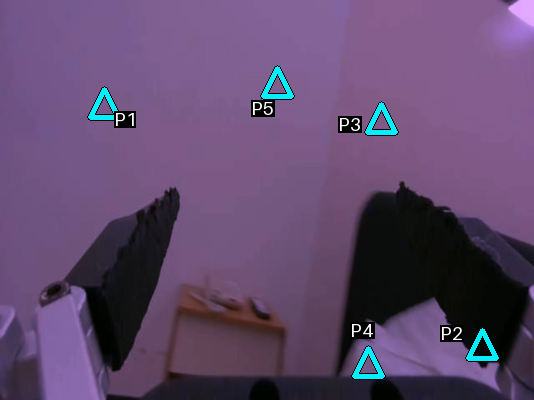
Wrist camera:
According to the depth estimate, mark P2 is 84mm from the camera.
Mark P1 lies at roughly 1057mm from the camera.
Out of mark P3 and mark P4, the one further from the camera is mark P3.
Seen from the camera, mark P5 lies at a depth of 1241mm.
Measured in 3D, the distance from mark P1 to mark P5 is 722mm.
